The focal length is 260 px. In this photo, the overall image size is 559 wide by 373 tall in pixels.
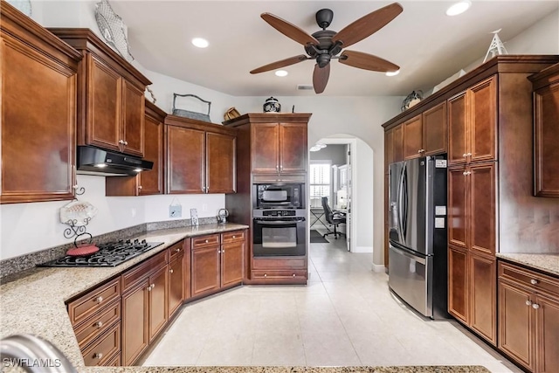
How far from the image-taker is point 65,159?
1645 millimetres

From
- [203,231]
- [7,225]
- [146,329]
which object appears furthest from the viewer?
[203,231]

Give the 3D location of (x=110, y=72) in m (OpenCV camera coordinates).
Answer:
(-1.30, -0.87, 1.97)

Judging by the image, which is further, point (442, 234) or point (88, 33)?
point (442, 234)

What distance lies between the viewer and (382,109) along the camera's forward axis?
435 cm

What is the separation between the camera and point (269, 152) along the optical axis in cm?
368

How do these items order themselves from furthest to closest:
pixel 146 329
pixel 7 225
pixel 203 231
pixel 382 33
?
pixel 203 231, pixel 382 33, pixel 146 329, pixel 7 225

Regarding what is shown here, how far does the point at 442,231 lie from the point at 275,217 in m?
2.03

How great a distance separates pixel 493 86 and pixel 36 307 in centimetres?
343

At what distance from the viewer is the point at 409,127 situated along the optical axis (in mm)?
3477

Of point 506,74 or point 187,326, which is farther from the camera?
point 187,326

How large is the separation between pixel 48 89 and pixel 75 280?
1.15 meters

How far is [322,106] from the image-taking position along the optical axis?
4.32m

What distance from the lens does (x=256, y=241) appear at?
12.0 feet

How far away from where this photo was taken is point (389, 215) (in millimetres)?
3707

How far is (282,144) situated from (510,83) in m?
2.44

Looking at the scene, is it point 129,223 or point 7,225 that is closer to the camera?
point 7,225

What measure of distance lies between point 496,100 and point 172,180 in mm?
3440

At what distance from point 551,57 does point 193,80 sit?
3.85 m

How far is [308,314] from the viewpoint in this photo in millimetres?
2895

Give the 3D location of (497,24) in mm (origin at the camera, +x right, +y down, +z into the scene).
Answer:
(2044, -1515, 2410)

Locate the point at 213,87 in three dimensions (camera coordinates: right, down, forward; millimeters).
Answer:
(-1015, -1520, 3957)

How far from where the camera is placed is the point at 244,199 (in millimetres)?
3785
